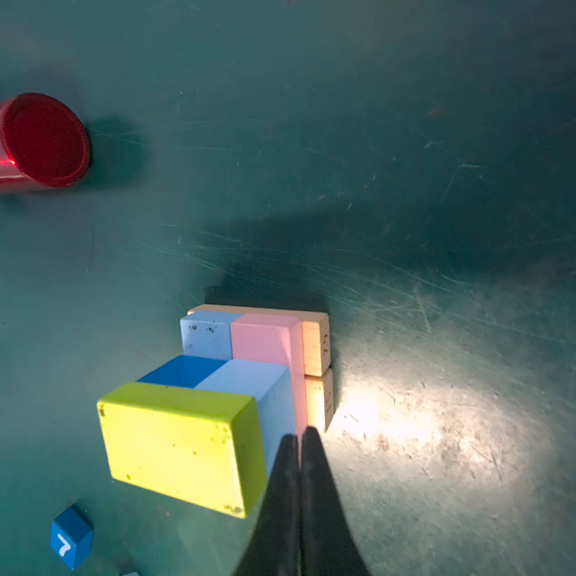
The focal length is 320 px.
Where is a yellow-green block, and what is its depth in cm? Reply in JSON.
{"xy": [184, 437], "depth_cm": 10.2}
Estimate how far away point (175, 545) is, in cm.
22.9
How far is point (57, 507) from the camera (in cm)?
28.8
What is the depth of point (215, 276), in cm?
18.0
